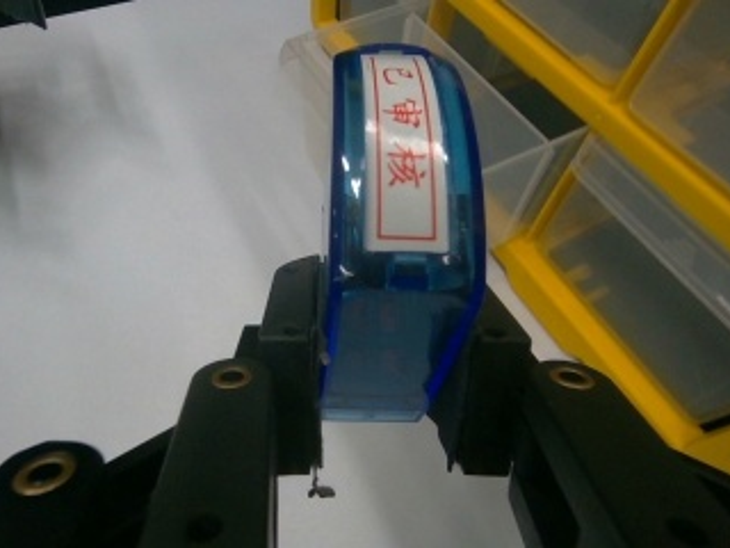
Question: How far off is the surface at (x=667, y=124) from whoever took this picture?
[A] 9.6 centimetres
[B] 4.8 centimetres
[C] 19.3 centimetres
Answer: C

Question: checking depth order, the blue stamp at (x=404, y=229) or the surface at (x=680, y=126) nearer the camera?
[A] the surface at (x=680, y=126)
[B] the blue stamp at (x=404, y=229)
Answer: B

Question: How far away from the viewer does the surface at (x=544, y=266) sit?
[A] 42.3 centimetres
[B] 27.9 centimetres
Answer: B

Question: Need depth of the surface at (x=233, y=76) from the camera.
[A] 59.8 centimetres
[B] 93.5 centimetres
[C] 38.2 centimetres
Answer: C

Question: 20 centimetres — is the surface at (x=153, y=229) closer than that to the camera?
[A] No
[B] Yes
Answer: A

Question: Depth comparison between the surface at (x=197, y=327) and the surface at (x=238, y=418): which is farther?
[A] the surface at (x=238, y=418)
[B] the surface at (x=197, y=327)
Answer: B

Question: How far from the surface at (x=153, y=229) is the blue stamp at (x=404, y=229)?
[A] 26.8 centimetres
[B] 16.4 centimetres
Answer: A

